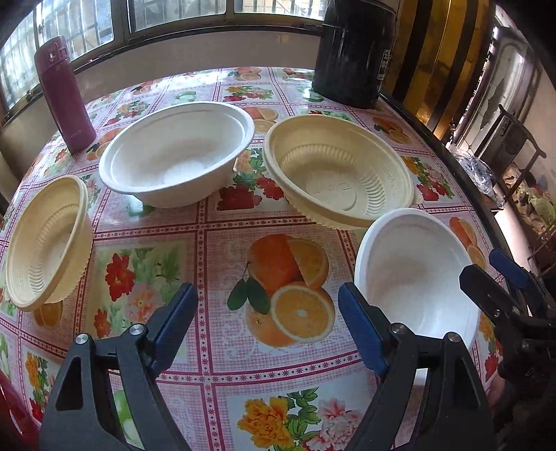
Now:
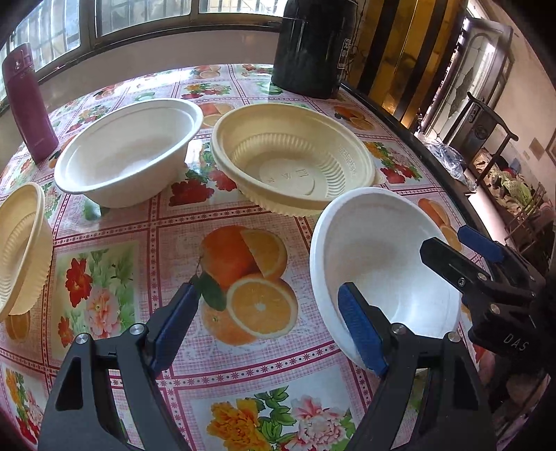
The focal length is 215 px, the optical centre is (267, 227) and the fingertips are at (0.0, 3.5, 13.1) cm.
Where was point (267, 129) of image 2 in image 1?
[314, 140]
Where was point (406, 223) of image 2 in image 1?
[440, 245]
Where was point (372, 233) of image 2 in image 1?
[409, 252]
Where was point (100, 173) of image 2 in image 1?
[147, 172]
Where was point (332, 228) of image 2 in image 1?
[374, 246]
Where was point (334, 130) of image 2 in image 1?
[377, 147]
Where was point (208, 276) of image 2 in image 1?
[254, 281]
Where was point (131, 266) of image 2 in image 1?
[177, 266]
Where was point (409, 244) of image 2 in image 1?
[440, 264]
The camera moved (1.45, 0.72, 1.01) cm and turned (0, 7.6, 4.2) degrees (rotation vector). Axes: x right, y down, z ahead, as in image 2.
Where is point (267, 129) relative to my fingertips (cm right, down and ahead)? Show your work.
Same point in image 1: (314, 140)
Lens distortion: too large to triangulate
Depth by eye ~ 21.6 cm
Right of the camera ~ 0.0 cm
Down from the camera ~ -10.7 cm
Offset = (right, down, depth) - fingertips = (0.0, -10.7, 21.6) - (0.0, 3.5, 13.1) = (0.0, -14.2, 8.5) cm
Would the fingertips close on that exact spot? no
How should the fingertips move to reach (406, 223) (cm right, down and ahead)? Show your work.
Same point in image 1: (440, 245)
Lens distortion: too large to triangulate
Depth by eye ~ 14.6 cm
Right of the camera ~ 11.1 cm
Down from the camera ~ -0.3 cm
Offset = (right, down, depth) - fingertips = (11.1, -0.3, 14.6) - (0.0, 3.5, 13.1) = (11.1, -3.8, 1.5) cm
Would the fingertips close on that exact spot? no
